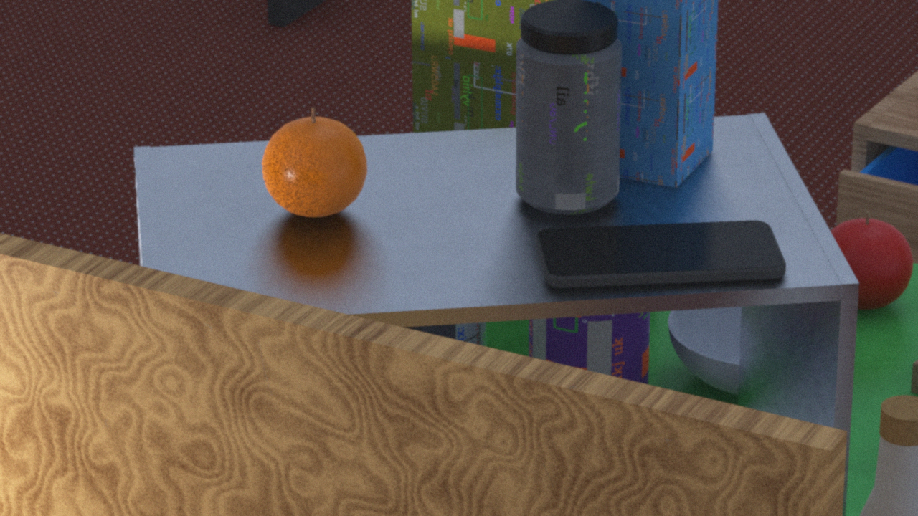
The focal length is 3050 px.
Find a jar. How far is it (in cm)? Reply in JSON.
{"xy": [568, 107], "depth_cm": 191.9}
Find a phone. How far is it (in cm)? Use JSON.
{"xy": [659, 254], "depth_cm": 188.6}
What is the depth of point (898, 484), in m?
1.754
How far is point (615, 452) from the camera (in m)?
1.390
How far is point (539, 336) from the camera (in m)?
2.212
